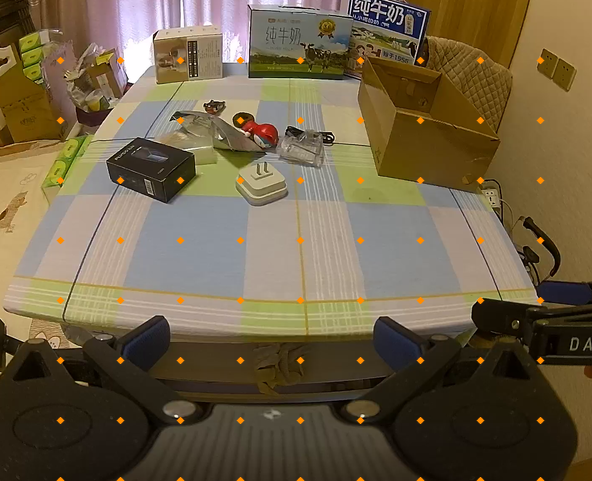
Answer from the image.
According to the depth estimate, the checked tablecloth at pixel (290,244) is 40.8 cm from the camera.
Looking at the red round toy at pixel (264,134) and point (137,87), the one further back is point (137,87).
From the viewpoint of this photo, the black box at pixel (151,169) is 41.5 cm away.
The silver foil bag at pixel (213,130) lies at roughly 50.9 cm from the camera.
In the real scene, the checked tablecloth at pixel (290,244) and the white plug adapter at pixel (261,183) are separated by 10.1 cm, point to point.
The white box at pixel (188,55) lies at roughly 67.4 cm from the camera.
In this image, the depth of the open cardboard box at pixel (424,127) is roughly 45.6 cm.
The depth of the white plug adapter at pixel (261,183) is 44.1 cm.
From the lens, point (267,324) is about 33.0 cm away.
